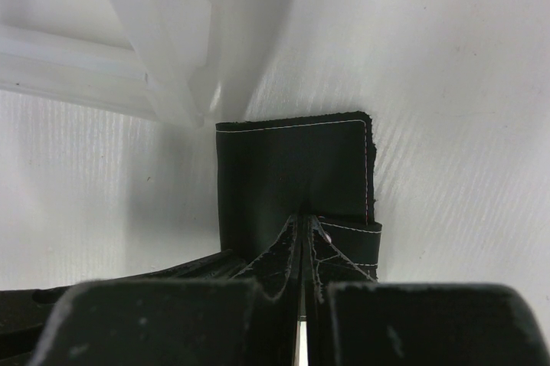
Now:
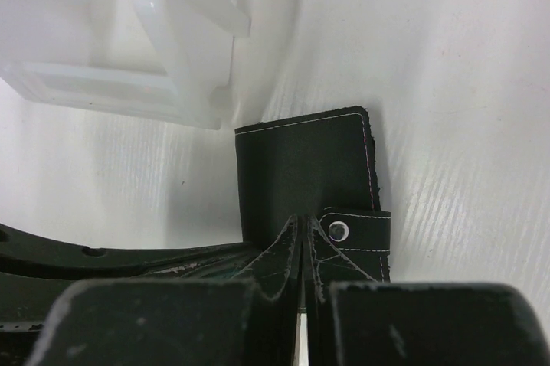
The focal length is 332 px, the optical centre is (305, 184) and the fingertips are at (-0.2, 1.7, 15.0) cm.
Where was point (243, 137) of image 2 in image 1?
[226, 136]
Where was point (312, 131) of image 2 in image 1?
[308, 136]
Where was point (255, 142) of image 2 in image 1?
[240, 142]
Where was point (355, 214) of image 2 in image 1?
[346, 226]
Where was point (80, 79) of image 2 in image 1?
[5, 55]
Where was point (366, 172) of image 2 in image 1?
[363, 184]
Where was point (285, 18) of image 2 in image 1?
out of view
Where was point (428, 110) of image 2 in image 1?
[435, 112]
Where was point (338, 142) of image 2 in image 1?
[336, 150]
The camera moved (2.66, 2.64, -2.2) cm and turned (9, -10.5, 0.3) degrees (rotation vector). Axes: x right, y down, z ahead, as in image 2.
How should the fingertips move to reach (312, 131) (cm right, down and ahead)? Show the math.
Match in image 1: (308, 136)
Lens distortion: small
Corrected for the turn = (308, 136) rotated by (-9, 10.5, -0.3) degrees = (369, 188)
Disparity in x = 369 - 312 = 57 px
Pixels from centre = 369 - 305 = 64 px
Depth = (focal length * move right - pixels from centre * move ahead) / disparity = (332 * 2.66 - 64 * (-2.2)) / 57 = (883.12 - (-140.8)) / 57 = 1023.92 / 57 = 18.0 cm
Right of the camera = (x - centre x) * depth / focal length = (312 - 305) * 18.0 / 332 = 0.4 cm
Down from the camera = (y - centre y) * depth / focal length = (131 - 184) * 18.0 / 332 = -2.9 cm
From the fingertips = (right, down, depth) - fingertips = (0.4, -2.9, 18.0) - (-0.2, 1.7, 15.0) = (0.6, -4.6, 3.0) cm
Between the fingers? no
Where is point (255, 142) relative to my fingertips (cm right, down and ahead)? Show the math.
Match in image 1: (240, 142)
Lens distortion: small
Corrected for the turn = (240, 142) rotated by (-9, 10.5, -0.3) degrees = (302, 195)
Disparity in y = 195 - 142 = 53 px
Pixels from centre = 195 - 184 = 11 px
Depth = (focal length * move down - pixels from centre * move ahead) / disparity = (332 * 2.64 - 11 * (-2.2)) / 53 = (876.48 - (-24.2)) / 53 = 900.68 / 53 = 17.0 cm
Right of the camera = (x - centre x) * depth / focal length = (255 - 305) * 17.0 / 332 = -2.6 cm
Down from the camera = (y - centre y) * depth / focal length = (142 - 184) * 17.0 / 332 = -2.2 cm
From the fingertips = (right, down, depth) - fingertips = (-2.6, -2.2, 17.0) - (-0.2, 1.7, 15.0) = (-2.4, -3.9, 2.0) cm
Between the fingers? no
